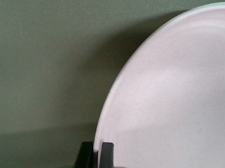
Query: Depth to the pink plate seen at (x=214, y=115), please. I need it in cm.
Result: 20.3 centimeters
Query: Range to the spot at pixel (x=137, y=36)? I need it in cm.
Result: 19.3 centimeters
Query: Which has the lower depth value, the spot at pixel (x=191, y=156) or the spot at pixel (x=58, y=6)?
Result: The spot at pixel (x=58, y=6)
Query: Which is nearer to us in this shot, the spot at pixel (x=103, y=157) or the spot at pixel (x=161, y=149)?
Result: The spot at pixel (x=103, y=157)
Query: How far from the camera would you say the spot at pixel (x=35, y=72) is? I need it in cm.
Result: 18.3 centimeters
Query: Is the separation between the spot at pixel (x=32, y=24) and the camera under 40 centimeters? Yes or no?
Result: Yes
